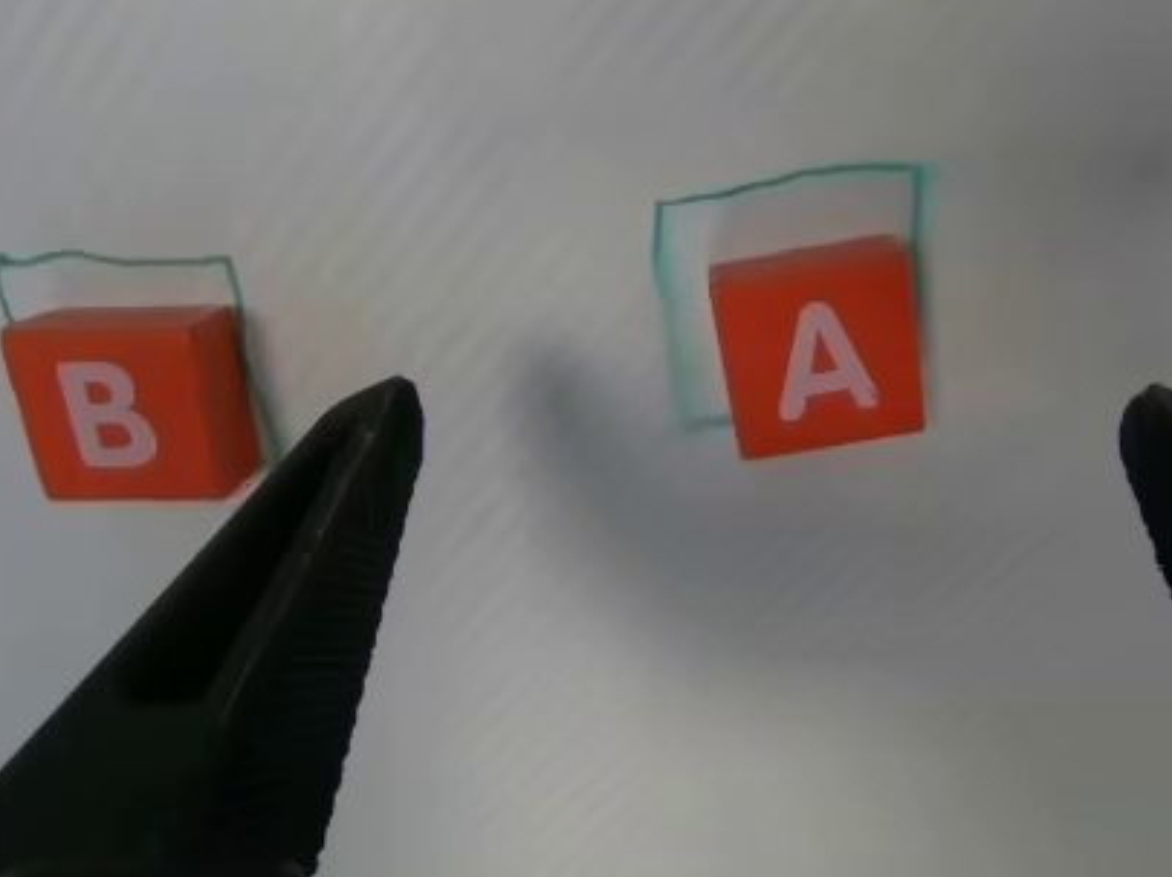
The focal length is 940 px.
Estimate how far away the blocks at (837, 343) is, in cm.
14.1
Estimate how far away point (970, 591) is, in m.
0.173
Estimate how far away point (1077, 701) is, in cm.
18.1
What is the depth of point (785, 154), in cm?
14.4
